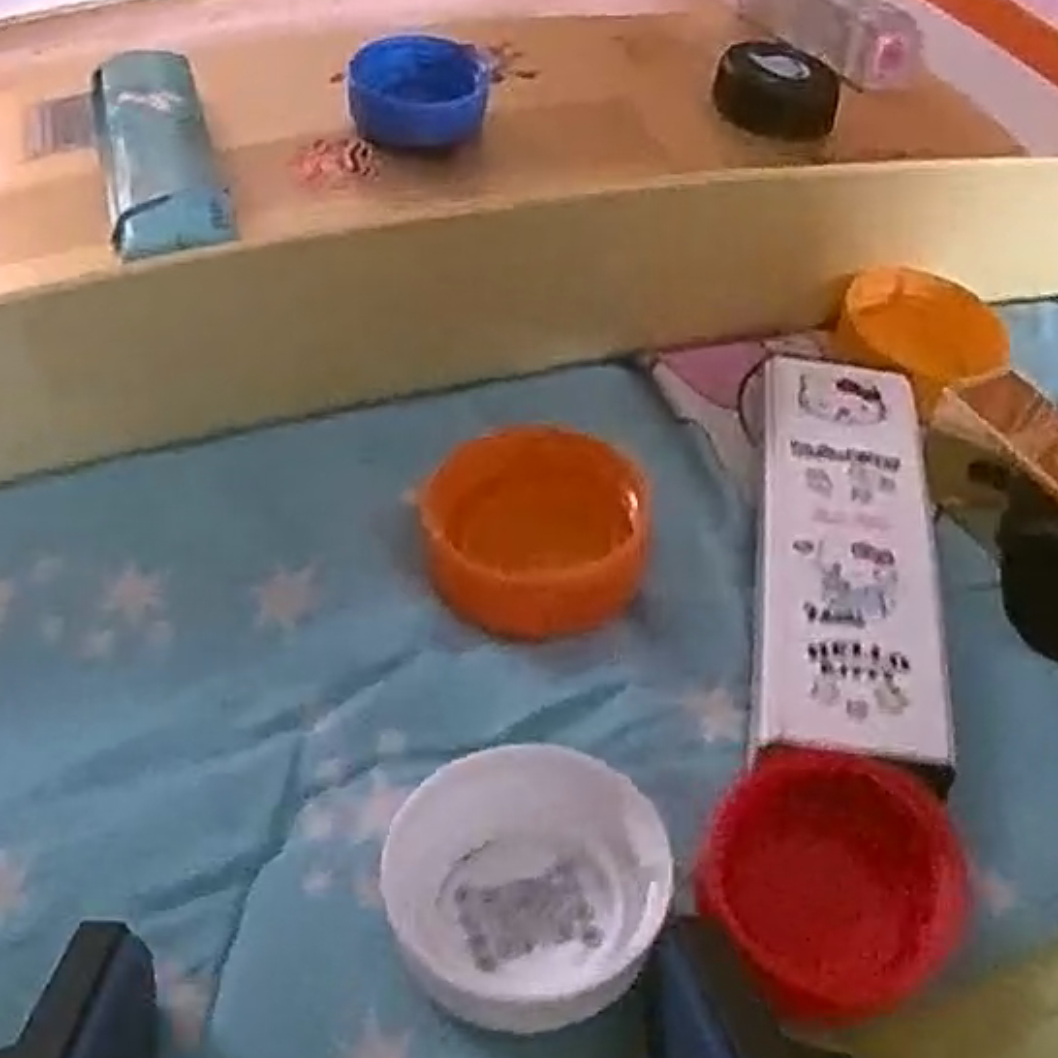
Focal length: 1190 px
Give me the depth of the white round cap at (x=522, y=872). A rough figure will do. Roughly 0.13 metres from the viewpoint.
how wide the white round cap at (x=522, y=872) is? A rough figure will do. About 0.03 metres across.
